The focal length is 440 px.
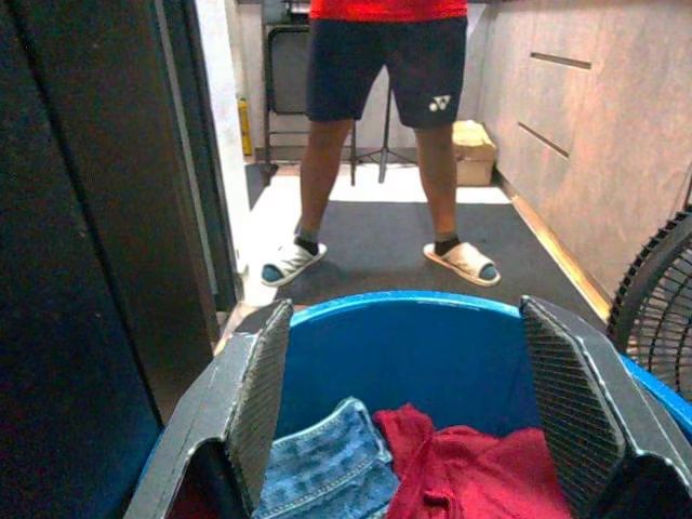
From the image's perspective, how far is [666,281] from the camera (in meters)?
0.401

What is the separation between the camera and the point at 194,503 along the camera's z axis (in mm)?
66

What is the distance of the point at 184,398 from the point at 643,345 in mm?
463

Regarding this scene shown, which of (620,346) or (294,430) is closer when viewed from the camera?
(294,430)

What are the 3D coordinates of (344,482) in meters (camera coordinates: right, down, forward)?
(-0.003, 0.146, 0.288)

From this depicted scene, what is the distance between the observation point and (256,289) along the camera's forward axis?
4.169ft

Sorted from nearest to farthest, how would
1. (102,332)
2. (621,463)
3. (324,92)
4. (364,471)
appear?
(621,463)
(102,332)
(364,471)
(324,92)

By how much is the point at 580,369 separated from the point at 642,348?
0.427 meters

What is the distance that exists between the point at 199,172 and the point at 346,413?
2.706ft

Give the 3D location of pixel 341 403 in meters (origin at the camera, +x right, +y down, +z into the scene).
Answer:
(-0.006, 0.102, 0.314)

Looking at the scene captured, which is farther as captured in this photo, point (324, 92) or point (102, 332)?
point (324, 92)

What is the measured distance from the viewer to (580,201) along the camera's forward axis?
126.8cm

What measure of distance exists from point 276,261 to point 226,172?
1.065ft

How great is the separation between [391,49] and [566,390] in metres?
1.086

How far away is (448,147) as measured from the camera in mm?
1227

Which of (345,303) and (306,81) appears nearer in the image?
(345,303)

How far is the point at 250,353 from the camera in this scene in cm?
8.3

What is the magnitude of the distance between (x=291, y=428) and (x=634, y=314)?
13.26 inches

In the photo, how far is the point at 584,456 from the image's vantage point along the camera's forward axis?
7.7cm

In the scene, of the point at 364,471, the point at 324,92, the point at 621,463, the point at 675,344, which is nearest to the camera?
the point at 621,463

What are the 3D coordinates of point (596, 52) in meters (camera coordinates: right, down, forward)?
(0.667, -0.561, 1.179)

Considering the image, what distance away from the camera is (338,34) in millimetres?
1019

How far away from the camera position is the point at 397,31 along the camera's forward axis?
1010 millimetres
